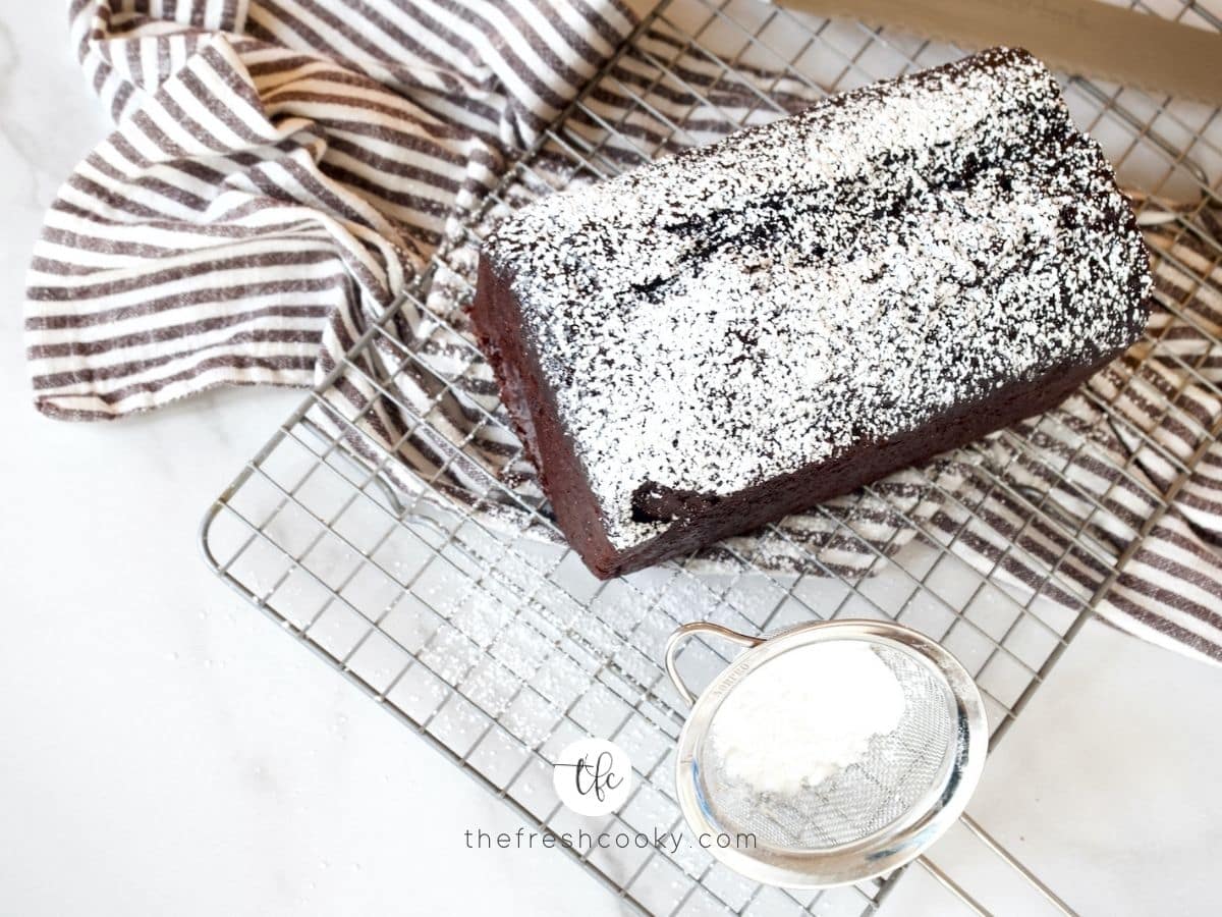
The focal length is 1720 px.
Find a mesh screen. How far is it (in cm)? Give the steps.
Position in the image: (853, 785)
Edges: (728, 831), (953, 719)
Apparent size = sqrt((953 - 728)**2 + (831 - 719)**2) = 251 px
Actual size ~ 7.2 cm
Depth = focal length * actual size / apparent size = 1720 * 7.2 / 251 = 49.3 cm
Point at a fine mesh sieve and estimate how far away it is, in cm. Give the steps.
Position in the image: (849, 793)
Edges: (678, 788), (986, 729)
Apparent size = sqrt((986 - 678)**2 + (788 - 729)**2) = 314 px
Actual size ~ 8.8 cm
Depth = focal length * actual size / apparent size = 1720 * 8.8 / 314 = 48.2 cm
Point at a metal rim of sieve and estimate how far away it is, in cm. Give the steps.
Position in the image: (876, 843)
Edges: (680, 733), (979, 778)
Apparent size = sqrt((979 - 680)**2 + (778 - 733)**2) = 302 px
Actual size ~ 8.4 cm
Depth = focal length * actual size / apparent size = 1720 * 8.4 / 302 = 47.8 cm
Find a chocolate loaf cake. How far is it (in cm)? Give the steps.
Position in the image: (809, 304)
Edges: (515, 416), (1117, 191)
Apparent size = sqrt((1117 - 515)**2 + (416 - 191)**2) = 643 px
Actual size ~ 18.0 cm
Depth = focal length * actual size / apparent size = 1720 * 18.0 / 643 = 48.1 cm
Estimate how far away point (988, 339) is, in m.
0.485
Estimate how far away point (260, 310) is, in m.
0.548
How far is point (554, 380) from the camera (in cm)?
47.3
